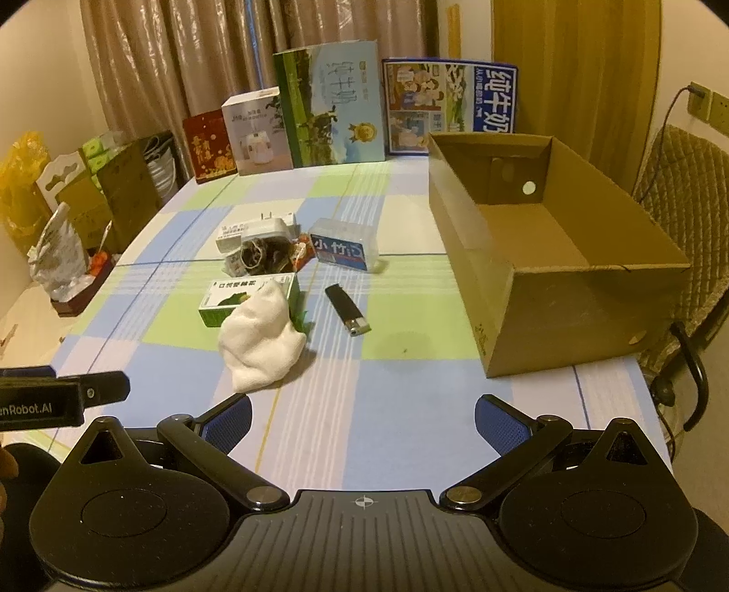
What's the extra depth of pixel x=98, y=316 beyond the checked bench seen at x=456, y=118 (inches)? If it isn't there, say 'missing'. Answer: missing
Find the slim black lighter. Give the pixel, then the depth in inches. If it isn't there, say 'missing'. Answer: x=346, y=308, 15.0 in
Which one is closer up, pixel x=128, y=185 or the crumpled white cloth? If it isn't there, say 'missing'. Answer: the crumpled white cloth
